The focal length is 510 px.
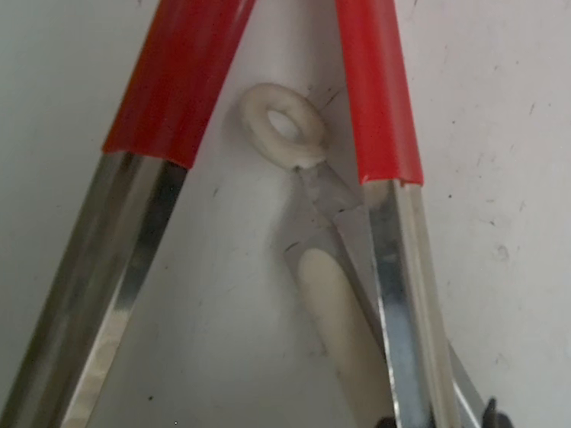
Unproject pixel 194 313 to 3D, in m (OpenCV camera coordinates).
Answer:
(-0.022, 0.025, 0.159)

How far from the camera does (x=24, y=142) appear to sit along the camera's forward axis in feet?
0.585

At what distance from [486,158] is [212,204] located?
0.076m

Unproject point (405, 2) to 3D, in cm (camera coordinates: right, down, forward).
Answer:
(3.0, -5.0, 12.4)

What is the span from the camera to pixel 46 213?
0.177 meters

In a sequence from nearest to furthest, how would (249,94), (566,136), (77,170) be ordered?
1. (566,136)
2. (249,94)
3. (77,170)

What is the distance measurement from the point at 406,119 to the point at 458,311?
0.051 meters

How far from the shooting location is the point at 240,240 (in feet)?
0.496

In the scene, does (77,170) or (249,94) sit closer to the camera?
(249,94)

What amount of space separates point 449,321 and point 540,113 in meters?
0.054

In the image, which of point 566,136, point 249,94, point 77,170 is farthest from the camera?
point 77,170

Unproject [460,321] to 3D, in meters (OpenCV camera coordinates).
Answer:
(0.044, 0.026, 0.127)

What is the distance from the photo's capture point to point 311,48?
136mm

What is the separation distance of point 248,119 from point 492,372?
85 millimetres

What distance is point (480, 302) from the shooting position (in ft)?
0.408

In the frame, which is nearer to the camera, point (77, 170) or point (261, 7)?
point (261, 7)

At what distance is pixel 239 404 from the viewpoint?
0.156 m

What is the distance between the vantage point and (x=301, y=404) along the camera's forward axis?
14.8 cm

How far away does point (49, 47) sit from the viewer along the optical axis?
0.562ft

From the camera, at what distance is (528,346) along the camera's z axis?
0.395 ft

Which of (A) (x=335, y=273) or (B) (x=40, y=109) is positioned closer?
(A) (x=335, y=273)

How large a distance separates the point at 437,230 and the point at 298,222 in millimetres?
37

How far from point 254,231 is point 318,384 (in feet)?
0.136
